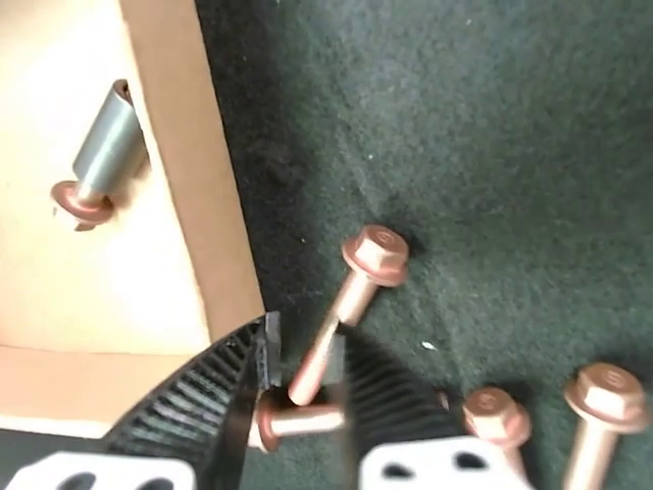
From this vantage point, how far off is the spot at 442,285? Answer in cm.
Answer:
16.6 cm
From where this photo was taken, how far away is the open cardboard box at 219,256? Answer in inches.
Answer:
6.3 in
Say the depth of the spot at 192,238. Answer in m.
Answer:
0.145 m
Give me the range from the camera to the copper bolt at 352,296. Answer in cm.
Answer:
16.6 cm
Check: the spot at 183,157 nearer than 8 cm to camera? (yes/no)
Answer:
No
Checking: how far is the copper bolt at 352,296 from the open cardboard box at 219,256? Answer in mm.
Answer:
49 mm
